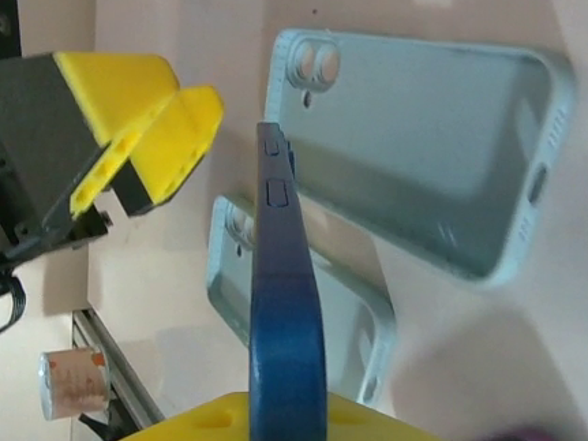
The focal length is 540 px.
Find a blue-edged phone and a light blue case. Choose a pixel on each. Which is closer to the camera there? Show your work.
Blue-edged phone: pixel (288, 363), depth ≈ 5.8 cm
Light blue case: pixel (429, 142), depth ≈ 19.4 cm
Comparison: 5.8 < 19.4
Answer: blue-edged phone
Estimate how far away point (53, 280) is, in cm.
71.1
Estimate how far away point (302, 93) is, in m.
0.262
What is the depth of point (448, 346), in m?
0.190
